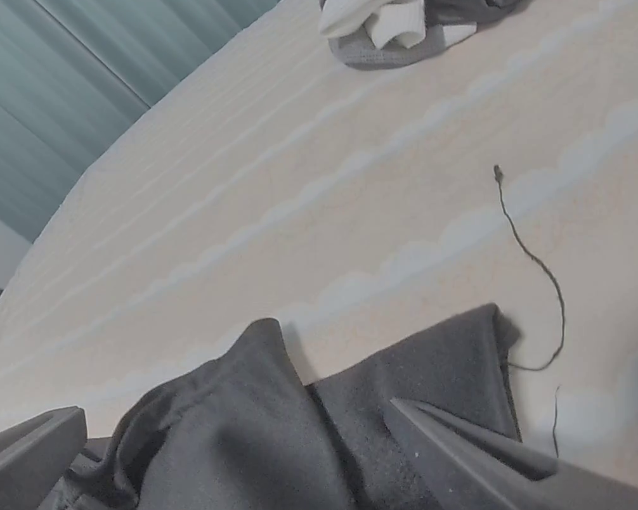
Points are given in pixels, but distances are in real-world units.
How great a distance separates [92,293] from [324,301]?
0.286 metres

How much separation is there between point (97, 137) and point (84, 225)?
1.284 meters

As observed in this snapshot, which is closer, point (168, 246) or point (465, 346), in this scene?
point (465, 346)

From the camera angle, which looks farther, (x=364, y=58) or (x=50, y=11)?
(x=50, y=11)

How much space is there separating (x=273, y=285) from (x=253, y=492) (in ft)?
0.316

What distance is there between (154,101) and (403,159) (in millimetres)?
1612

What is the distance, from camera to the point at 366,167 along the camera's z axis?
0.602 feet

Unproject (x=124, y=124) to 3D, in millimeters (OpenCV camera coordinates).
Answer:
(-971, -686, 1417)

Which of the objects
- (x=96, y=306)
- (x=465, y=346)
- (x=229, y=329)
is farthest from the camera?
(x=96, y=306)

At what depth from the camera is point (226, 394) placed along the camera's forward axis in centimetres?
12.6

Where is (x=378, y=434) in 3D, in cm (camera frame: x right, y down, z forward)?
(2.2, 5.8, 10.3)

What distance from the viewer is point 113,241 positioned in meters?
0.354

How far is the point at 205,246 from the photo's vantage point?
0.737 feet

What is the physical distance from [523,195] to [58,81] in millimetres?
1914

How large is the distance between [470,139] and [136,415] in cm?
20.6

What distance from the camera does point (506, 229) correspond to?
0.121 metres

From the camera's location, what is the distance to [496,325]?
99 mm

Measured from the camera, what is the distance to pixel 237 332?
159mm

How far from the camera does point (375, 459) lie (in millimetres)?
97

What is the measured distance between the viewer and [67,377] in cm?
22.1

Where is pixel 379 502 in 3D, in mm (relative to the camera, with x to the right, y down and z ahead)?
(22, 73, 88)

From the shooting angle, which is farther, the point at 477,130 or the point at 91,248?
the point at 91,248

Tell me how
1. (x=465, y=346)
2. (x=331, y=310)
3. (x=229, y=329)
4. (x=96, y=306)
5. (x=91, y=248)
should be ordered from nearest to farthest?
(x=465, y=346) → (x=331, y=310) → (x=229, y=329) → (x=96, y=306) → (x=91, y=248)
